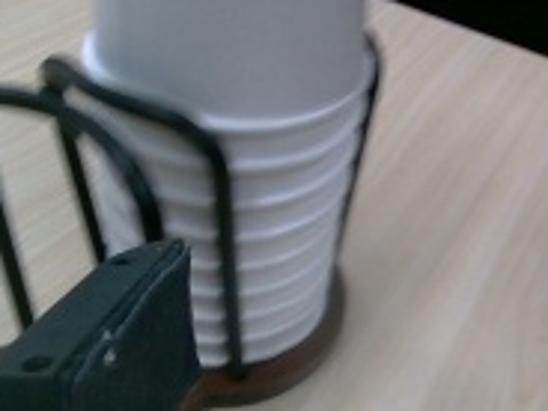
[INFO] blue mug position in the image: no blue mug in view
